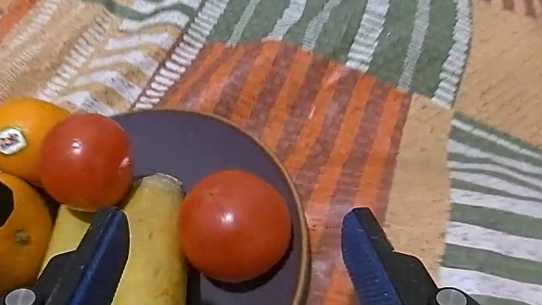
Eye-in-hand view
[request] Give your best guess for how wide the tomato at pixel column 235, row 220 is. Report lengths in centimetres.
[reply] 4.8 cm
[request] Tell me: the striped patchwork blanket at pixel column 360, row 13 or the sticker at pixel column 7, row 140, which is nearer the camera?
[reply] the sticker
